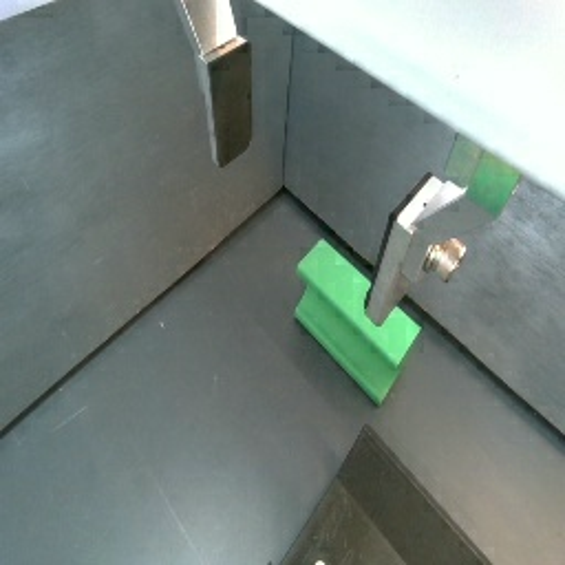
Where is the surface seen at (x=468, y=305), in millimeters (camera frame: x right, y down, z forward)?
(176, 14, 312)

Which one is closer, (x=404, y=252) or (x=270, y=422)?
(x=404, y=252)

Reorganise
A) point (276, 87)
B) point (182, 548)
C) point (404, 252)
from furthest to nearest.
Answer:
point (276, 87), point (182, 548), point (404, 252)

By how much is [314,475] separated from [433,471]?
0.10 m

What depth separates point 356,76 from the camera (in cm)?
37.1

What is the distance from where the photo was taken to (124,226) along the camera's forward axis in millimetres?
323

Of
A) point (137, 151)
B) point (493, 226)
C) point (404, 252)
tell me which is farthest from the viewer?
point (137, 151)

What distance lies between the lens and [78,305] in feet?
1.00

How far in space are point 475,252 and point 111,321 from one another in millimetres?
337

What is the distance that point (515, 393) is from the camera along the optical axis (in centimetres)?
30.4

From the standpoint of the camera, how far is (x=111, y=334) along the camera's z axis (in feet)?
1.05

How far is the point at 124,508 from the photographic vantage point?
0.853 feet

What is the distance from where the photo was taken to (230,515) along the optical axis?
259 mm

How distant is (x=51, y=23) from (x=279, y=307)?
271mm

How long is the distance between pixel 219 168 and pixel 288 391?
190 millimetres

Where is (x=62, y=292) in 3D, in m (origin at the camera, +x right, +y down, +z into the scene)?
(-0.186, 0.005, 0.299)

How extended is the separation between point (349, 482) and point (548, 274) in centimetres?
20.9

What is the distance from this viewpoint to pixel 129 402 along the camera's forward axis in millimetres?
299

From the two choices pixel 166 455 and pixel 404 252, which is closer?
pixel 404 252

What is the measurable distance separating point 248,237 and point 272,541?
22.9 cm

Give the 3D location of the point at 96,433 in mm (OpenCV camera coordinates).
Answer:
(-150, 93, 286)

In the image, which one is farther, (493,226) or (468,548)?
(493,226)

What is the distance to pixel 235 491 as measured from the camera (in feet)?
0.87
